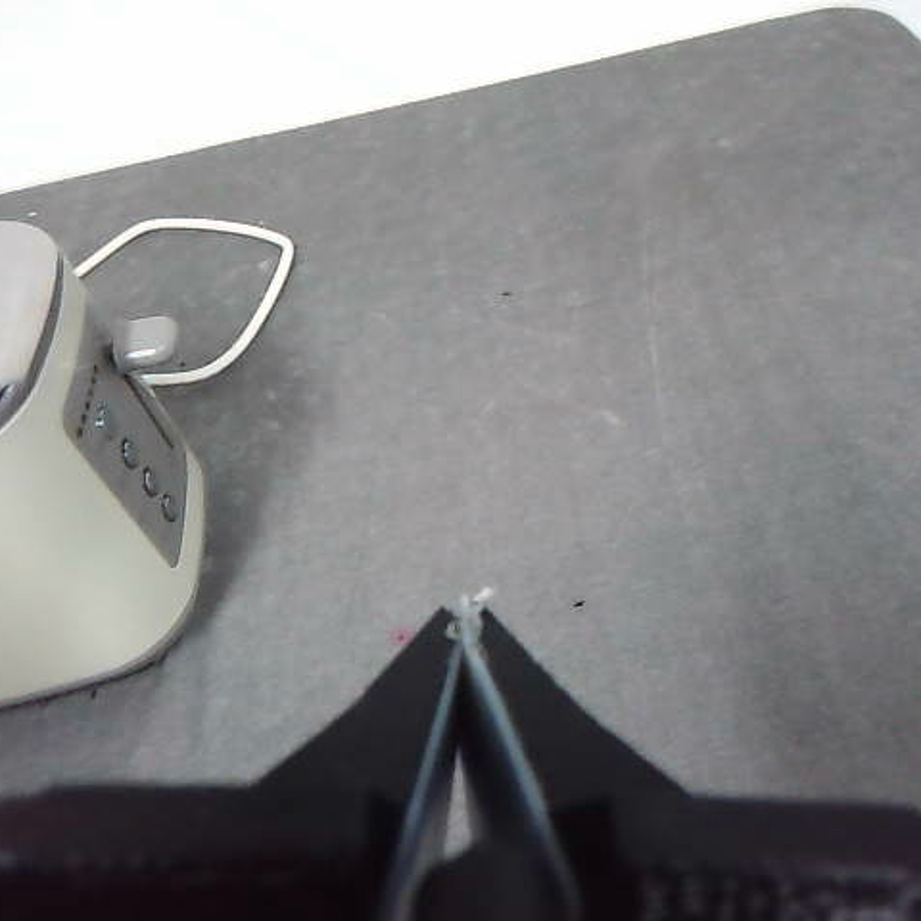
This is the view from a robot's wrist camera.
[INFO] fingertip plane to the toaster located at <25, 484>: 0.19 meters
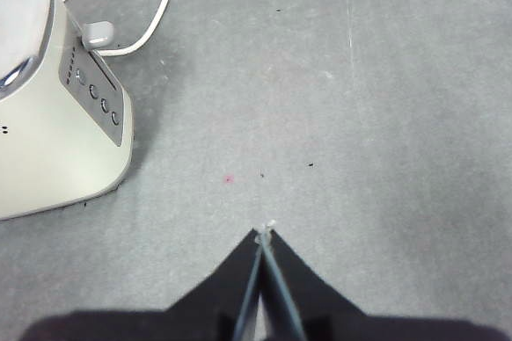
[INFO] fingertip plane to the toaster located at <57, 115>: 0.20 meters
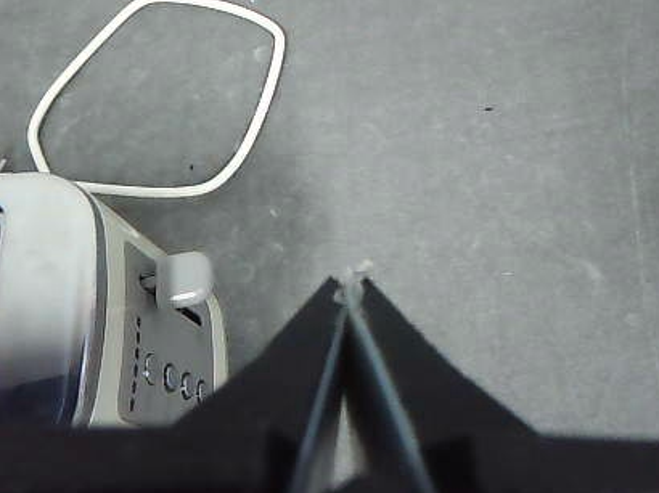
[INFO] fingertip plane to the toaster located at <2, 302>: 0.15 meters
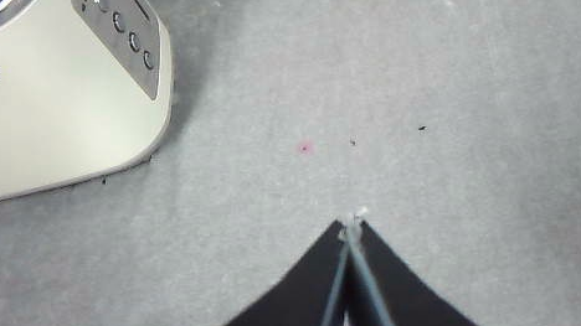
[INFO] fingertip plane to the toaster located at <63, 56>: 0.20 meters
